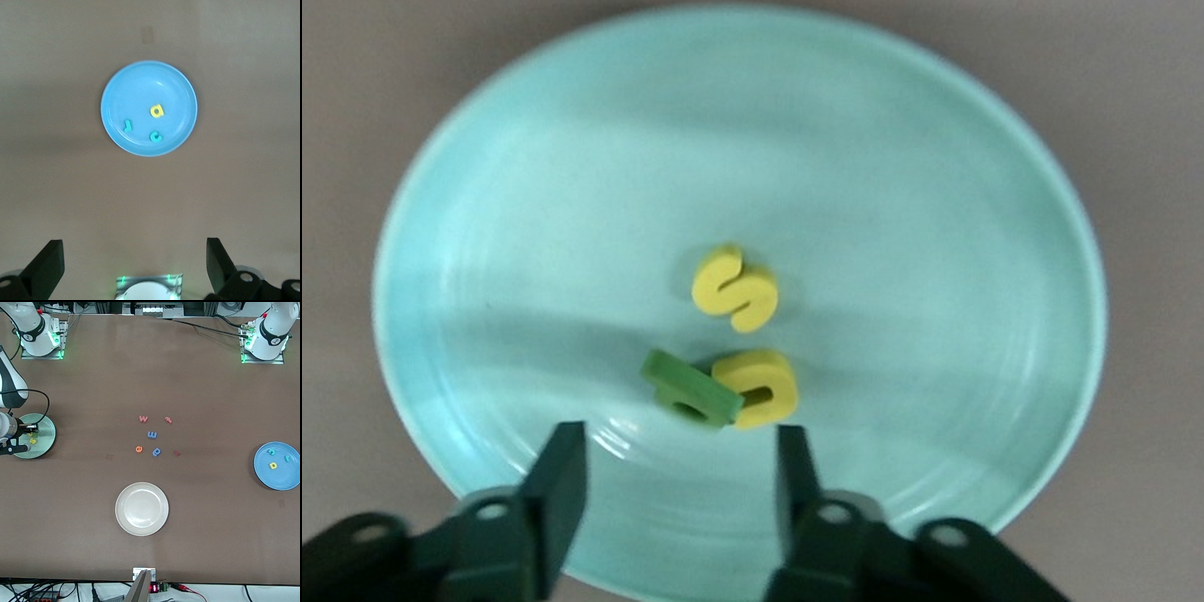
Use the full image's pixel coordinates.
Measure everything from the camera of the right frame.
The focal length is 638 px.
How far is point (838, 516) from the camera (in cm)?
11.3
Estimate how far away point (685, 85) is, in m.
0.16
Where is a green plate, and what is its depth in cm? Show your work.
Location: (527, 193)
Edges: (398, 410), (1072, 187)
Apparent span = √((1072 − 398)² + (410 − 187)²) = 710 px
Physical span ≈ 19.0 cm
Depth = focal length × physical span / apparent span = 638 × 19.0 / 710 = 17.1 cm
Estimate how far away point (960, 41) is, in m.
0.16
